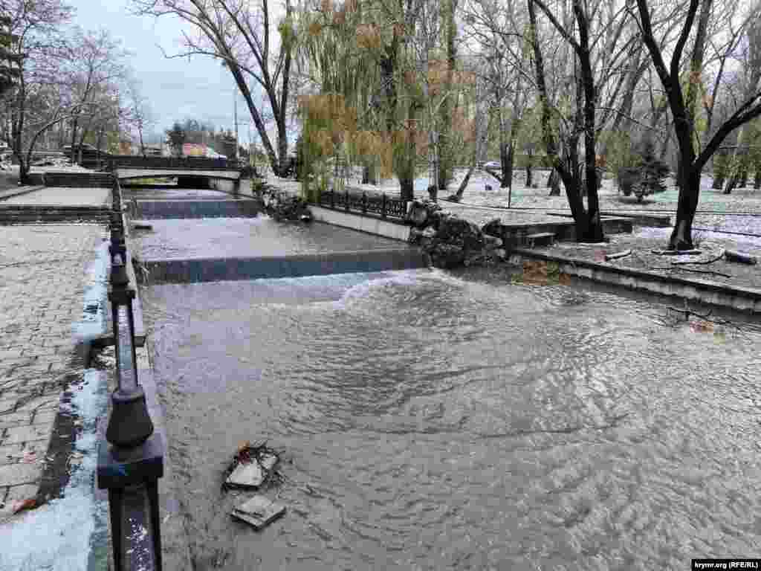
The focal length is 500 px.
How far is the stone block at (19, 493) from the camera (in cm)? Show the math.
Opposite edges: (1, 497), (37, 491)
Physical size ~ 24.0 cm
Size in pixels = sqrt((37 - 1)**2 + (497 - 491)**2) = 36 px
Depth = focal length * physical size / size in pixels = 500 * 24.0 / 36 = 333.3 cm
